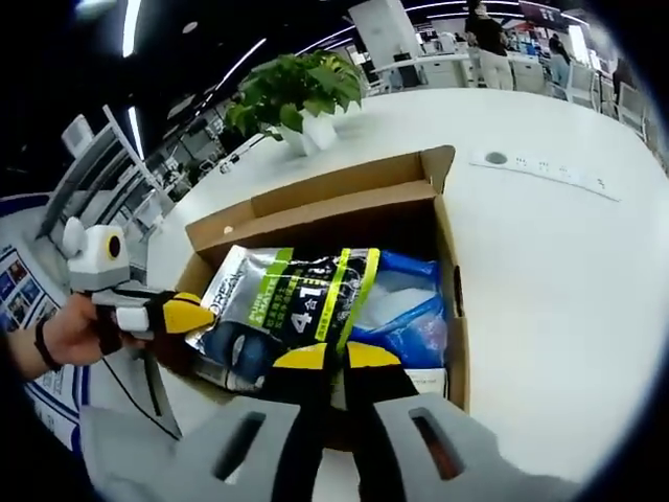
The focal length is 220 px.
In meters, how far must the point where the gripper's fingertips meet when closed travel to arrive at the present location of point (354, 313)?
0.015

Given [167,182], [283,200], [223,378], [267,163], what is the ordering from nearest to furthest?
1. [223,378]
2. [283,200]
3. [267,163]
4. [167,182]

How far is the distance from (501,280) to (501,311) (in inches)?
1.21

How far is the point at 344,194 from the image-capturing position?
0.316 metres

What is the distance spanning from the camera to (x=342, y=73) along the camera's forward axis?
1.417 ft

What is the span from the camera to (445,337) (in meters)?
0.110

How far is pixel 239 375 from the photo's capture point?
135mm

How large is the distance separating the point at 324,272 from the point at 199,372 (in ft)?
0.645

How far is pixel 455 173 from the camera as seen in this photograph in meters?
0.279

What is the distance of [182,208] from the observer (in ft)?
3.238

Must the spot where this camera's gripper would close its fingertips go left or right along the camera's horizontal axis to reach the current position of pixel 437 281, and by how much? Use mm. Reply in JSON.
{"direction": "right", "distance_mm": 57}

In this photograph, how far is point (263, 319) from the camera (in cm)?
15.3

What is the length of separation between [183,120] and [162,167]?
1.351 m

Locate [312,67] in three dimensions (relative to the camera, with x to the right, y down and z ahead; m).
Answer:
(-0.053, -0.412, 0.379)

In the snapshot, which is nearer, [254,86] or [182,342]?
[182,342]

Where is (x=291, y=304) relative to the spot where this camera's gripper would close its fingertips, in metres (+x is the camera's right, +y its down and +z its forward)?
(-0.043, -0.014, 0.025)

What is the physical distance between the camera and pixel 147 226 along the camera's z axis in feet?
5.076

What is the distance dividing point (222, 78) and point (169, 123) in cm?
179.8

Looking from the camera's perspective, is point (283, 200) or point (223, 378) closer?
point (223, 378)

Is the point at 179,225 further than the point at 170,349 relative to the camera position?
Yes

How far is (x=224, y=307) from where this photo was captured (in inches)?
6.79

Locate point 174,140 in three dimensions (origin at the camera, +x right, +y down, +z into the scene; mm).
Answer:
(-4189, -2769, 4087)

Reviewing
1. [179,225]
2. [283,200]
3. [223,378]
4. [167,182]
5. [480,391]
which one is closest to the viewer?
[480,391]

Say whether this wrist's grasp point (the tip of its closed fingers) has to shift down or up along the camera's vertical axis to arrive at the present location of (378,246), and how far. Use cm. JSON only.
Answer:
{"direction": "up", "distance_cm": 5.6}

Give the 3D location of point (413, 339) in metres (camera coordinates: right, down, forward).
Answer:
(0.047, 0.055, 0.118)

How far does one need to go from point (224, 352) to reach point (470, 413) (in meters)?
0.197

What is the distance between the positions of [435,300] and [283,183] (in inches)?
17.93
